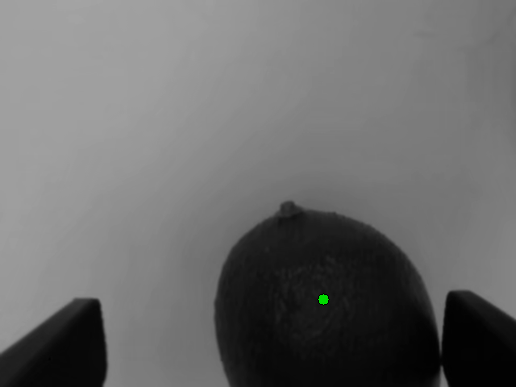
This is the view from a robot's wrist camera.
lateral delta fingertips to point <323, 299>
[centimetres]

Right: 0.9 cm.

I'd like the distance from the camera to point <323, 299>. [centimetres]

Approximately 10.3 cm.

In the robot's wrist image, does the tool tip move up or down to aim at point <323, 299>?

Up.

